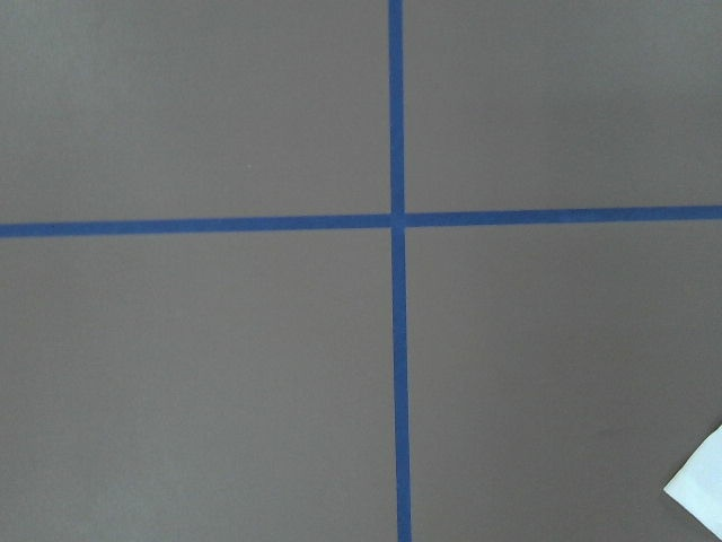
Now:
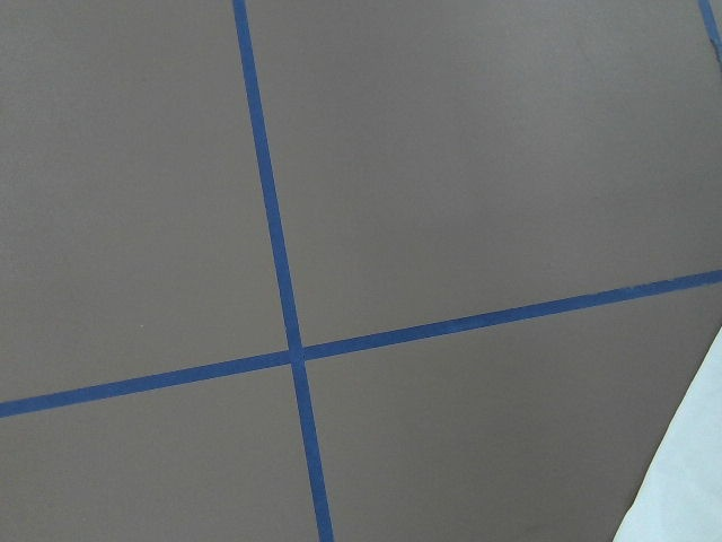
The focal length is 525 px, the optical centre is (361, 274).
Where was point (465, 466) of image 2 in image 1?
[550, 358]
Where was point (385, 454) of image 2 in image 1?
[471, 331]
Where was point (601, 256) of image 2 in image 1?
out of view
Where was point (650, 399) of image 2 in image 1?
out of view
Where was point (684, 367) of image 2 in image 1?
out of view
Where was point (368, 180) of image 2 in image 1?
[501, 45]
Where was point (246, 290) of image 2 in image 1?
[356, 146]
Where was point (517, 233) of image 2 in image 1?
[654, 126]
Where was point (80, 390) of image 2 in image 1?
[185, 220]
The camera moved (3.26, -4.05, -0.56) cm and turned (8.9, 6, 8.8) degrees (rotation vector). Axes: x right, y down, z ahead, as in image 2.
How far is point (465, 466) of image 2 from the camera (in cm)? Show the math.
In image 1: (550, 358)
Lens distortion: small
Without the rotation = (550, 358) rotated by (-8.9, -6, -8.8) degrees = (512, 414)
Parallax in y = 414 - 466 = -52 px
Pixels from centre = 414 - 274 = 140 px
Depth = (focal length · move down - pixels from centre · move ahead) / parallax = (525 · (-4.05) - 140 · (-0.56)) / (-52) = (-2126.25 - (-78.4)) / (-52) = -2047.85 / (-52) = 39.4 cm
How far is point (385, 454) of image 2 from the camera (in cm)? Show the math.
In image 1: (471, 331)
Lens distortion: small
Without the rotation = (471, 331) rotated by (-8.9, -6, -8.8) degrees = (431, 400)
Parallax in y = 400 - 454 = -54 px
Pixels from centre = 400 - 274 = 126 px
Depth = (focal length · move down - pixels from centre · move ahead) / parallax = (525 · (-4.05) - 126 · (-0.56)) / (-54) = (-2126.25 - (-70.56)) / (-54) = -2055.69 / (-54) = 38.1 cm
